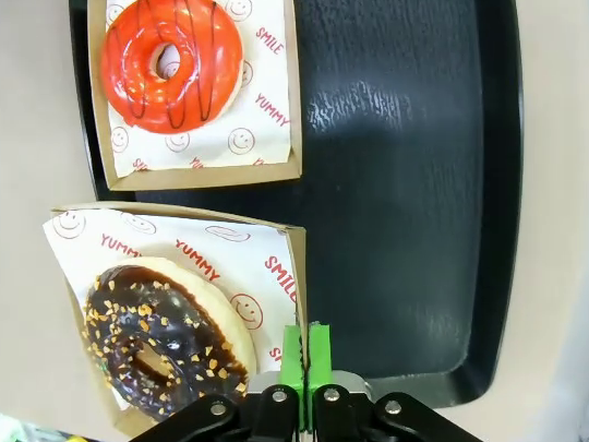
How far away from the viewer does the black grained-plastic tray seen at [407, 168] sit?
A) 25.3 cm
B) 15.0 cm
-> A)
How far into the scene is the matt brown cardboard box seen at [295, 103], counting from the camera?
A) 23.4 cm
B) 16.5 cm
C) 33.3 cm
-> A)
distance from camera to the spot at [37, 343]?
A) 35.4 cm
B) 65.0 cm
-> A)
